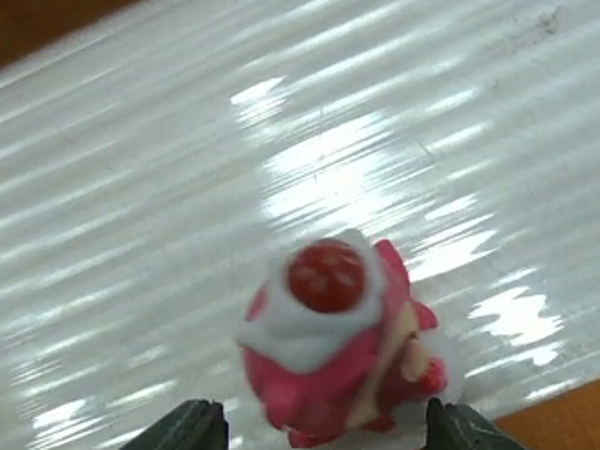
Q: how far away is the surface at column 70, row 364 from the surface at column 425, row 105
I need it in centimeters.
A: ~11.6 centimeters
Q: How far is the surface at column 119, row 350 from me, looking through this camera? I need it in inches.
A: 7.4 inches.
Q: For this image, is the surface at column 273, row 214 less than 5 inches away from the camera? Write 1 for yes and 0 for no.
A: 0
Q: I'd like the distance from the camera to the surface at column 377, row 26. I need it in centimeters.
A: Depth: 19.9 centimeters.
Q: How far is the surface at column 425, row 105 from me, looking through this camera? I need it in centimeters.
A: The depth is 18.9 centimeters.
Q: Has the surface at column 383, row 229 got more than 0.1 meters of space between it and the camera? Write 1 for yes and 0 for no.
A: 1
